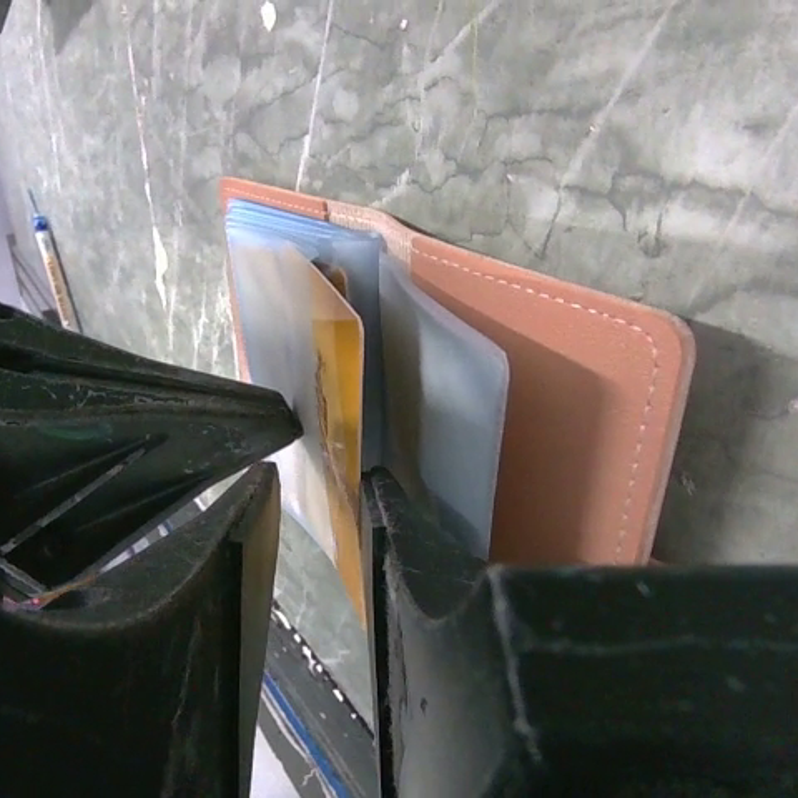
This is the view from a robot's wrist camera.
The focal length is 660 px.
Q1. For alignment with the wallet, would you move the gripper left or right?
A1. right

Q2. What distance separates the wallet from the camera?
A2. 10.0 cm

